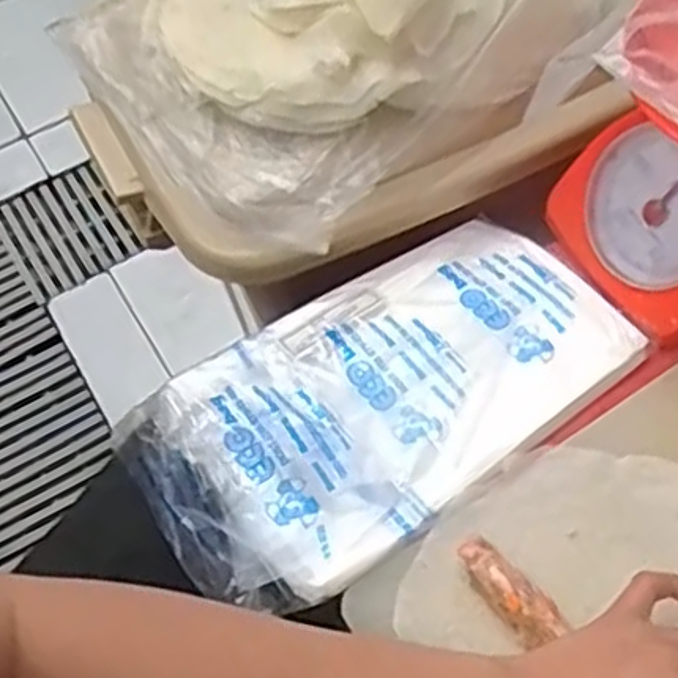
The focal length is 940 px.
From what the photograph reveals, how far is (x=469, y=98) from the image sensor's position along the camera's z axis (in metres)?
0.67

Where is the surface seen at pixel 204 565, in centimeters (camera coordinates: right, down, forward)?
(-7.5, 12.7, 52.6)

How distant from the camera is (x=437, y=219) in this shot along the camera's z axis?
70.7 cm

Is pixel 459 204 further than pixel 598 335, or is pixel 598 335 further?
pixel 459 204

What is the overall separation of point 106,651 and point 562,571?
0.28 meters

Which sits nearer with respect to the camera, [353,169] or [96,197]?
[353,169]

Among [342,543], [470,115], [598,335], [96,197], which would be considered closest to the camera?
[342,543]

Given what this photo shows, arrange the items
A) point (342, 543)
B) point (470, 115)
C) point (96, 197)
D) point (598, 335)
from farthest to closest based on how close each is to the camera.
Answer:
point (96, 197), point (470, 115), point (598, 335), point (342, 543)

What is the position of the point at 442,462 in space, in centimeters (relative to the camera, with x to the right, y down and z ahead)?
(6.4, 7.7, 57.1)

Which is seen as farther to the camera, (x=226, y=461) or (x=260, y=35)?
(x=260, y=35)

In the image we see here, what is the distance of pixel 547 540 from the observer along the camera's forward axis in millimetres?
546

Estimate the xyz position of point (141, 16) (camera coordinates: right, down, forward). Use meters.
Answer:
(-0.149, -0.245, 0.740)

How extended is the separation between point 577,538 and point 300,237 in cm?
27.7

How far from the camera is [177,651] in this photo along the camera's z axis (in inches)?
14.81

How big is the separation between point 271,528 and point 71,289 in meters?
0.94

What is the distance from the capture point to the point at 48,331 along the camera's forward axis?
55.15 inches

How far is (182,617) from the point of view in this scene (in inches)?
15.35

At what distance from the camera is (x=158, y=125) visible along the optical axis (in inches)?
26.55

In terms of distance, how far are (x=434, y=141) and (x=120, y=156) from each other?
0.24 m

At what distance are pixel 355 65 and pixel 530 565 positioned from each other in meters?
0.35

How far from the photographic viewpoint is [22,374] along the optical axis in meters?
1.40

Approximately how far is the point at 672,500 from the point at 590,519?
54 millimetres

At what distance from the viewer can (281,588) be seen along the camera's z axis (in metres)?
0.55
